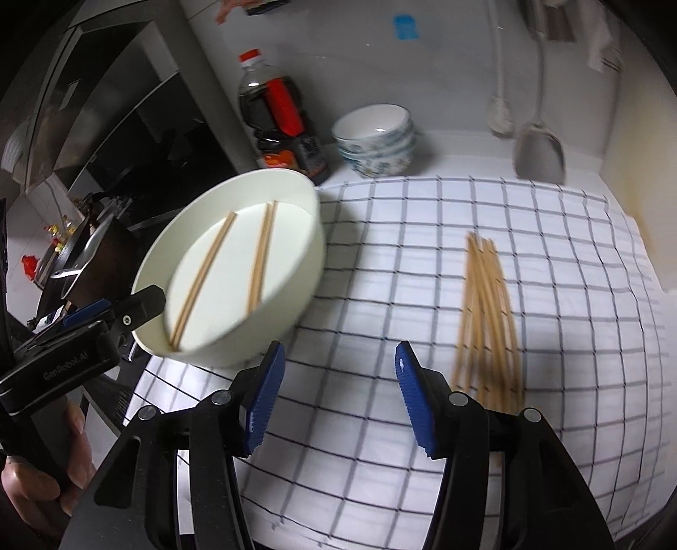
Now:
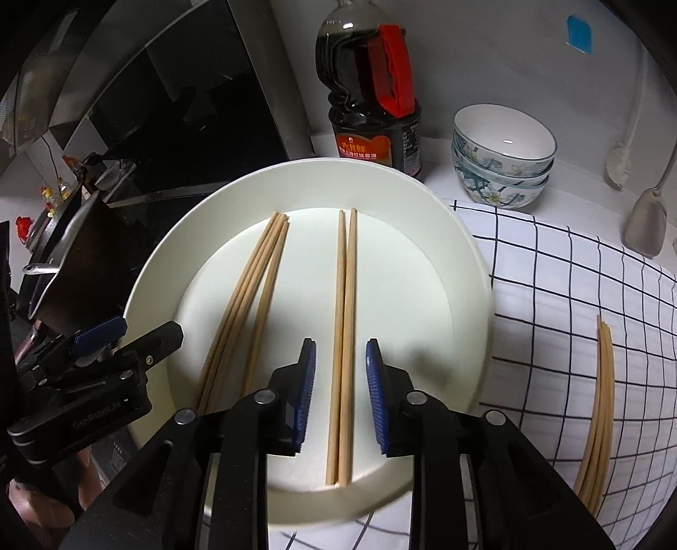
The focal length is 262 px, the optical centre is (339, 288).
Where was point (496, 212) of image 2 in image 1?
[374, 181]
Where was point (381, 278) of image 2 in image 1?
[285, 234]
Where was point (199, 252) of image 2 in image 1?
[184, 243]
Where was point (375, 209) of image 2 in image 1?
[285, 198]
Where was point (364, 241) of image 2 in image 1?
[279, 217]
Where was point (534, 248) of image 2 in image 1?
[403, 196]
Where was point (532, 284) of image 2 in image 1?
[401, 221]
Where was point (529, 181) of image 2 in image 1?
[386, 151]
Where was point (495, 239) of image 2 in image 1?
[369, 198]
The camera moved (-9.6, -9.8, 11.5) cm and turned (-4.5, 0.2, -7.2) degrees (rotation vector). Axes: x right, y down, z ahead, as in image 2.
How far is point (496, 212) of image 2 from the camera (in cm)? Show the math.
Match in image 1: (374, 181)
Lens distortion: too large to triangulate
Depth ≈ 23.7 cm
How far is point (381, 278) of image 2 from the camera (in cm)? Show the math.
Match in image 1: (285, 234)
Lens distortion: small
With the camera's turn undone = (285, 234) rotated by (4.5, -0.2, 7.2) degrees = (292, 206)
Shift in x = 292 - 381 = -89 px
Pixels from centre = 292 - 339 = -47 px
Depth = (focal length * move right - pixels from centre * move ahead) / shift = (262 * (-9.6) - (-47) * 11.5) / (-89) = (-2515.2 - (-540.5)) / (-89) = -1974.7 / (-89) = 22.2 cm
